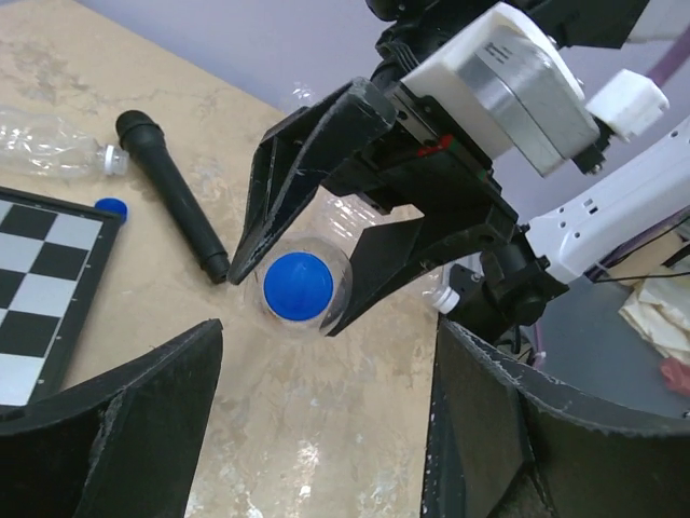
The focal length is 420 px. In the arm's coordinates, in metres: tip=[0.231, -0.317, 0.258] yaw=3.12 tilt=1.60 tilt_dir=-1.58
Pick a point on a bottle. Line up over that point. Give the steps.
Bottle: pixel (39, 145)
Spot straight below the gripper: (217, 504)
Gap right in the image ≈ -0.241 m
Gap up in the image ≈ 0.285 m
Image right, in the arm's axes = (cos(yaw), sin(yaw)) = (cos(3.12), sin(3.12)) = (-1.000, 0.022)
Image up, in the arm's axes = (-sin(yaw), cos(yaw)) = (-0.022, -1.000)
Move = gap right * image right + gap up * image up = -0.241 * (-1.000, 0.022) + 0.285 * (-0.022, -1.000) = (0.235, -0.290) m
Goal = tip + move = (0.231, -0.317) + (0.235, -0.290) = (0.466, -0.607) m
Distance to move = sqrt(0.235^2 + (-0.290)^2) = 0.373 m
Lined up before the move (within 0.02 m)? 0.373 >= 0.02, so no
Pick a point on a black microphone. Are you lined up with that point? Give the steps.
Black microphone: pixel (140, 134)
Spot straight below the gripper: (217, 504)
Gap right in the image ≈ -0.163 m
Gap up in the image ≈ 0.338 m
Image right, in the arm's axes = (cos(yaw), sin(yaw)) = (cos(3.12), sin(3.12)) = (-1.000, 0.022)
Image up, in the arm's axes = (-sin(yaw), cos(yaw)) = (-0.022, -1.000)
Move = gap right * image right + gap up * image up = -0.163 * (-1.000, 0.022) + 0.338 * (-0.022, -1.000) = (0.156, -0.342) m
Goal = tip + move = (0.231, -0.317) + (0.156, -0.342) = (0.387, -0.659) m
Distance to move = sqrt(0.156^2 + (-0.342)^2) = 0.376 m
Lined up (within 0.02 m)? 0.376 >= 0.02, so no
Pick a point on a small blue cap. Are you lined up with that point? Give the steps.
Small blue cap: pixel (115, 205)
Spot straight below the gripper: (217, 504)
Gap right in the image ≈ -0.158 m
Gap up in the image ≈ 0.251 m
Image right, in the arm's axes = (cos(yaw), sin(yaw)) = (cos(3.12), sin(3.12)) = (-1.000, 0.022)
Image up, in the arm's axes = (-sin(yaw), cos(yaw)) = (-0.022, -1.000)
Move = gap right * image right + gap up * image up = -0.158 * (-1.000, 0.022) + 0.251 * (-0.022, -1.000) = (0.152, -0.254) m
Goal = tip + move = (0.231, -0.317) + (0.152, -0.254) = (0.383, -0.571) m
Distance to move = sqrt(0.152^2 + (-0.254)^2) = 0.296 m
Lined up (within 0.02 m)? 0.296 >= 0.02, so no
